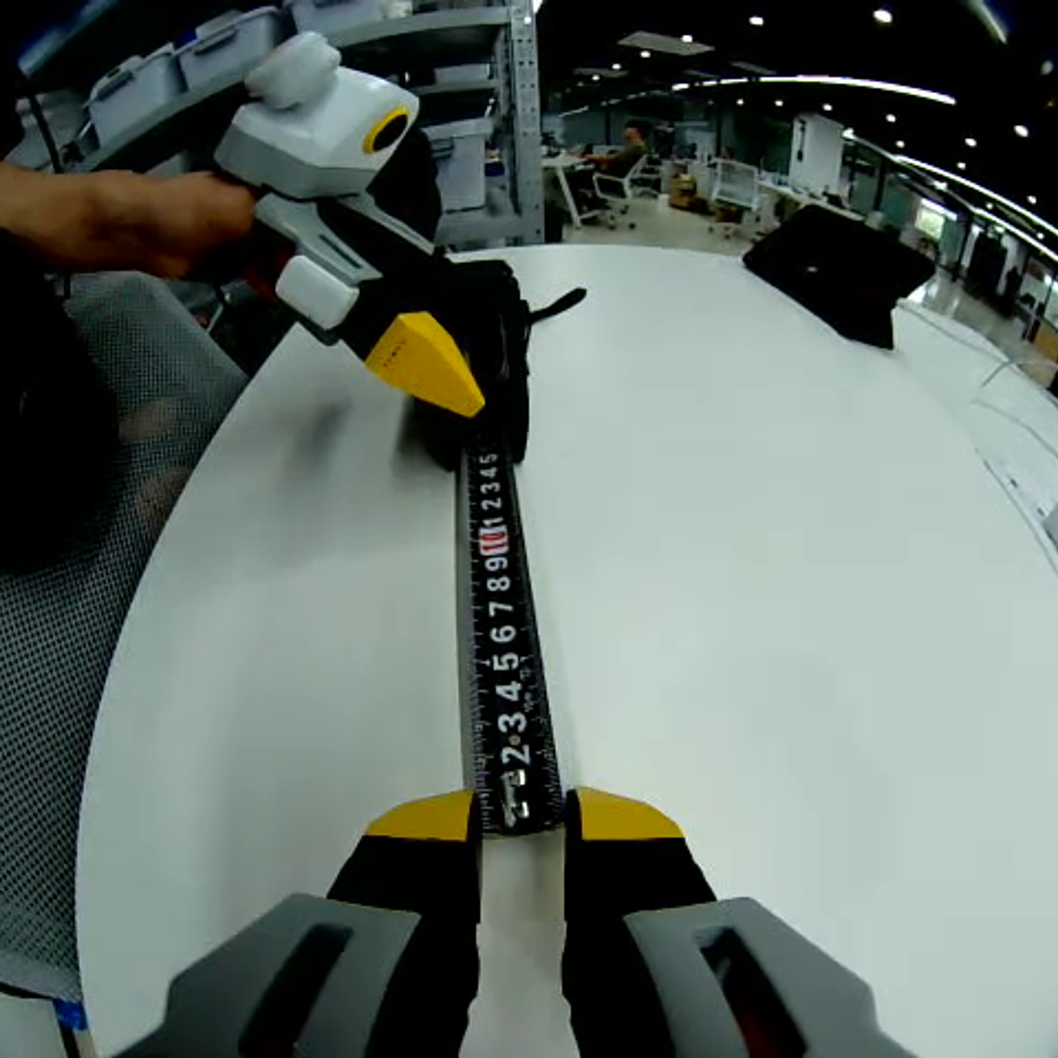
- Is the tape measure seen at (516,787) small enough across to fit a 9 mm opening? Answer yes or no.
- No
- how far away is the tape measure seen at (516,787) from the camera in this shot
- 11.1 cm
